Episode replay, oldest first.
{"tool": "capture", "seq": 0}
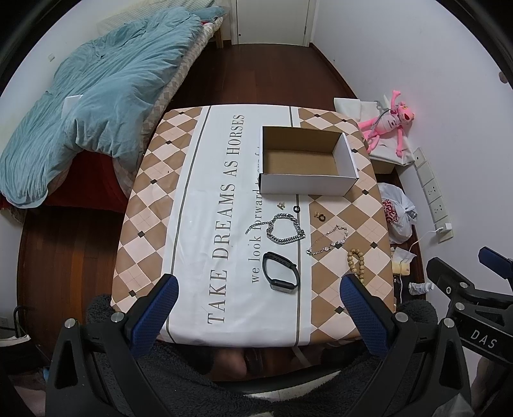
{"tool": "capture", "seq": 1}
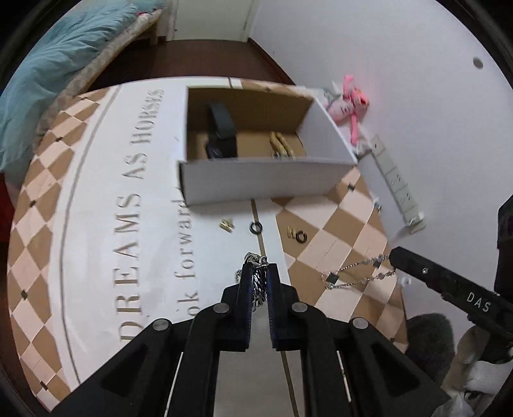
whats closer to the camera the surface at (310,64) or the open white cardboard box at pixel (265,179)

the open white cardboard box at pixel (265,179)

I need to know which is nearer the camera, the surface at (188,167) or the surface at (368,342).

the surface at (368,342)

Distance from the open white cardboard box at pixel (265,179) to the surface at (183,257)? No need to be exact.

11 cm

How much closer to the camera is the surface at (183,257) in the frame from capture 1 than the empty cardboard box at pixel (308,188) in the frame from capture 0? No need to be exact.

19 cm

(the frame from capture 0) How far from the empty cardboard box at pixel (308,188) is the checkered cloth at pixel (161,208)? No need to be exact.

29 cm

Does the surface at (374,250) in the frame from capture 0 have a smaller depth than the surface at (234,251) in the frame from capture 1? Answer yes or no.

no

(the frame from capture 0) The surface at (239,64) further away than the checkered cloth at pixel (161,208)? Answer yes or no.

yes

